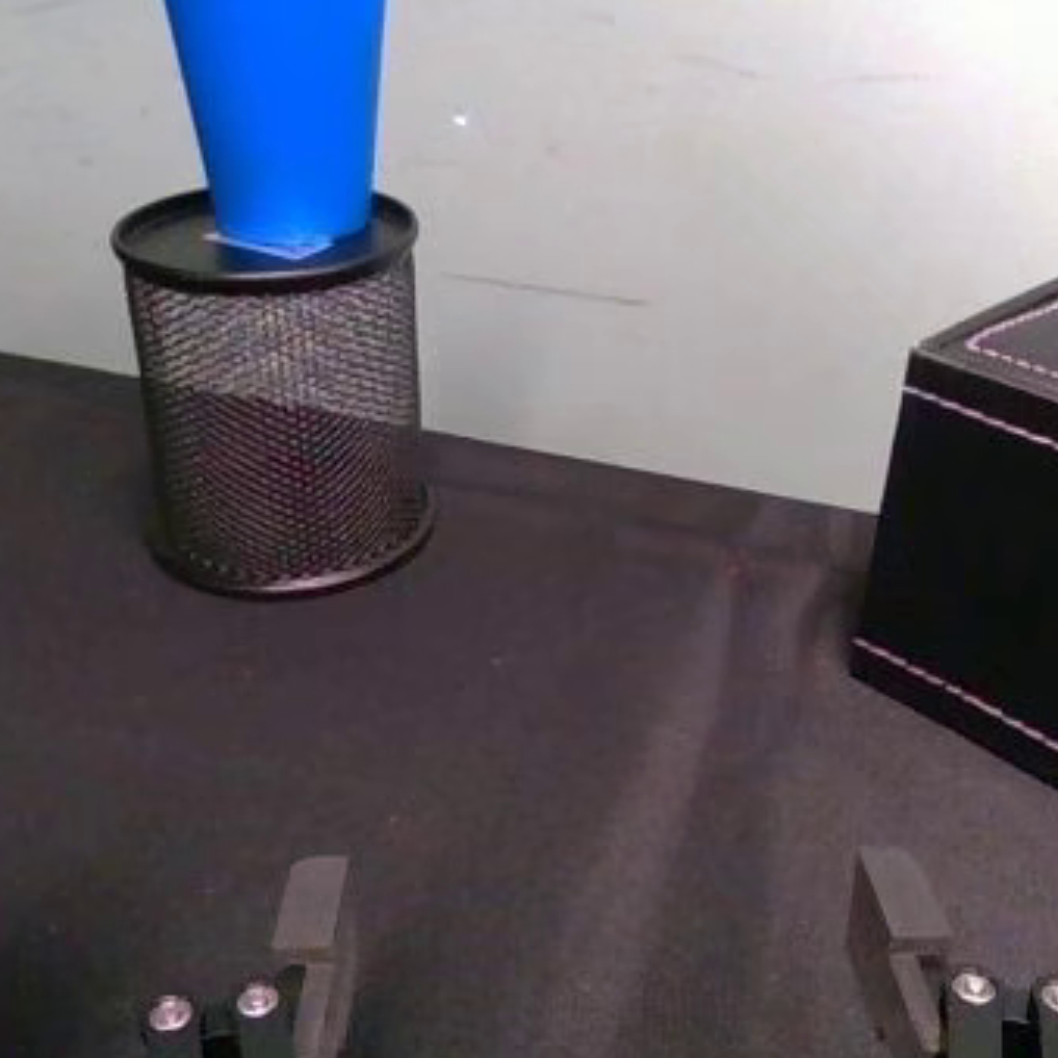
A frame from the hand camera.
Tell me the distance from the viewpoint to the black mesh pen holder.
32.6 centimeters

